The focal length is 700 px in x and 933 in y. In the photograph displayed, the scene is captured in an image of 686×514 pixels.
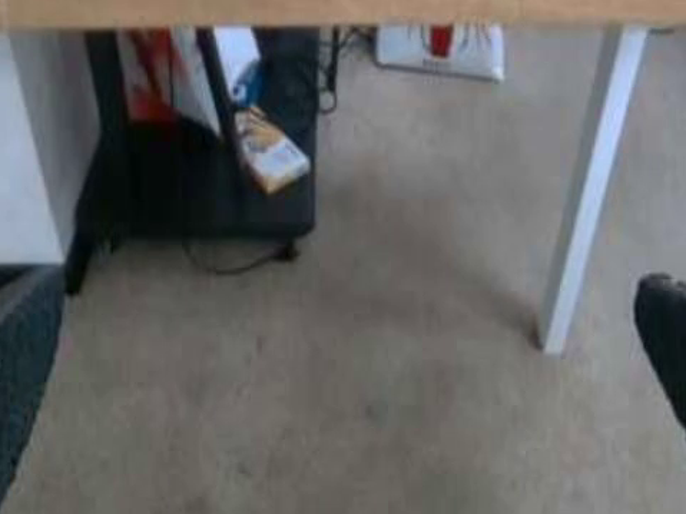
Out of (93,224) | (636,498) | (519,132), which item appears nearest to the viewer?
(636,498)

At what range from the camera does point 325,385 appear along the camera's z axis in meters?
1.076

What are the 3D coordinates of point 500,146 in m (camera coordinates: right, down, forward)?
(0.327, -0.173, 1.486)

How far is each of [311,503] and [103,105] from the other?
594mm

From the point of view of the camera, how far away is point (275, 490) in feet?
3.156

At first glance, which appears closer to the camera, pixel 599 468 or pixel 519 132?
pixel 599 468

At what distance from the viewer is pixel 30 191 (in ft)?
3.510

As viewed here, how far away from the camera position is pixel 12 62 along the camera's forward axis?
3.142 ft

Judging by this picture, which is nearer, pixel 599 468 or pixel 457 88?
pixel 599 468

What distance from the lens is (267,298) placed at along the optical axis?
118.8cm

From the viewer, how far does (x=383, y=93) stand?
158.9cm

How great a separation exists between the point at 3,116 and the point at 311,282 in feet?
1.751

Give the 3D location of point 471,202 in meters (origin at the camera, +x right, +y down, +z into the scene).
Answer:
(0.246, -0.078, 1.367)

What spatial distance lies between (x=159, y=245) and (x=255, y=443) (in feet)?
1.296

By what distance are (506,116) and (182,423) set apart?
901mm

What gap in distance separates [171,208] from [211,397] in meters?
0.292

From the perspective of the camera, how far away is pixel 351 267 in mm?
1242

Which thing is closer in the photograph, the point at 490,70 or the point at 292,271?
the point at 292,271

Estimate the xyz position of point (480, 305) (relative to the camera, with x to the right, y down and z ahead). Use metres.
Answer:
(0.229, 0.062, 1.192)

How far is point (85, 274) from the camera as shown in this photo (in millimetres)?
1204

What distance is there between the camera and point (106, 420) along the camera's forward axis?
40.14 inches

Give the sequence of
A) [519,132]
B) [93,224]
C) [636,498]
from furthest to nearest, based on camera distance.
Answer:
[519,132] → [93,224] → [636,498]

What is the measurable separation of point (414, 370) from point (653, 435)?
34.7 centimetres
